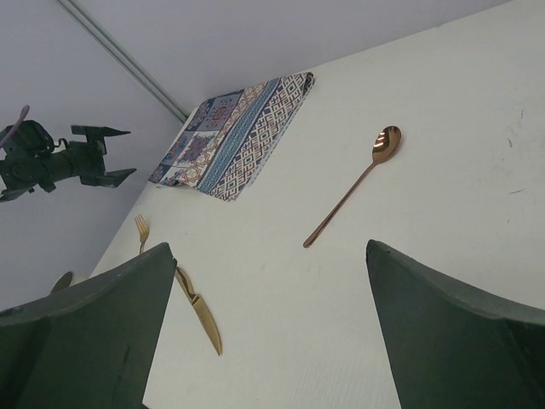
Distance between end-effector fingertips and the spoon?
roughly 35.4 centimetres

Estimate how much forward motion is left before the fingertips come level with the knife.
roughly 12.5 centimetres

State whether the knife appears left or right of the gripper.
left

